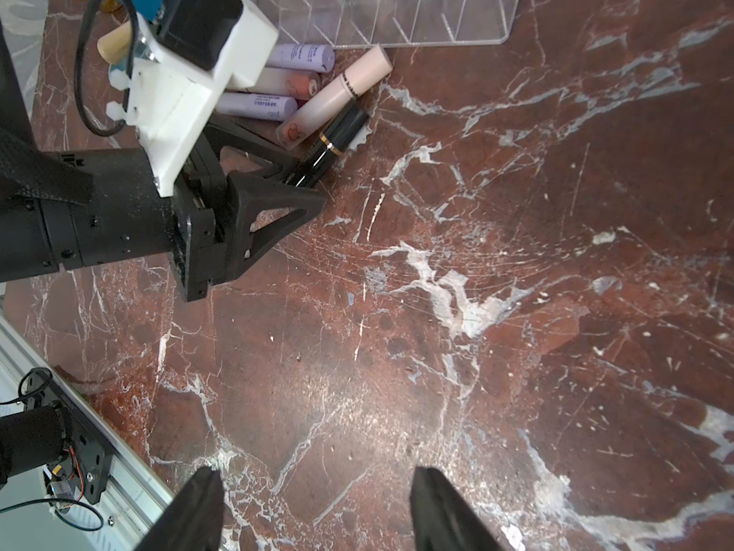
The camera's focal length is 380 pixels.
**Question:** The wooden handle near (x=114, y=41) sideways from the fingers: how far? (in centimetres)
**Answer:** Left by 18.3 cm

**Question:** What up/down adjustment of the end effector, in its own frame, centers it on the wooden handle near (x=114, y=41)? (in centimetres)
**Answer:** Up by 10.7 cm

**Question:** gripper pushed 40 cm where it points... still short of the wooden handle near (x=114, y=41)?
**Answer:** No

